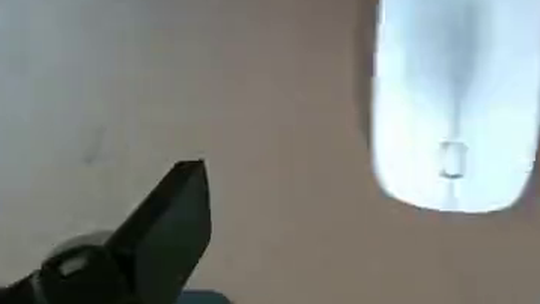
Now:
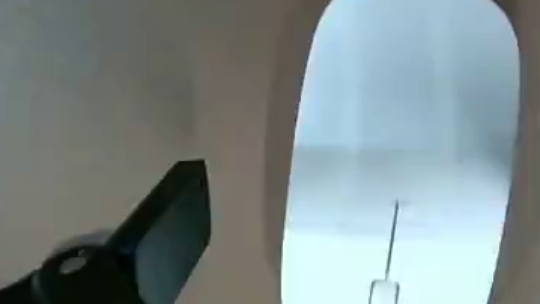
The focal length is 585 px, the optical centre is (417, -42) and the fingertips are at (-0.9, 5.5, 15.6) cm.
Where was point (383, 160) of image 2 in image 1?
[441, 86]
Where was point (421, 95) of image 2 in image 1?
[471, 25]
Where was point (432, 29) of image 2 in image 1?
out of view
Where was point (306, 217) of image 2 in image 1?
[387, 131]
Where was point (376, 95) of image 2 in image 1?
[435, 27]
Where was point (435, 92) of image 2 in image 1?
[482, 21]
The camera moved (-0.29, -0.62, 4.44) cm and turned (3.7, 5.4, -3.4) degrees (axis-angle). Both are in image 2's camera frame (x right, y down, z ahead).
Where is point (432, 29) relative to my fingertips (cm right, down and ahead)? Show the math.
In image 1: out of view, so can't triangulate
Depth ≈ 15.7 cm
Right of the camera = (x − centre x) × depth / focal length = (432 − 417) × 15.7 / 585 = 0.4 cm
Down from the camera = (y − centre y) × depth / focal length = (29 − (-42)) × 15.7 / 585 = 1.9 cm
From the fingertips = (right, down, depth) − fingertips = (0.4, 1.9, 15.7) − (-0.9, 5.5, 15.6) = (1.3, -3.6, 0.1) cm
If I closed now, would that point be between the fingertips? no
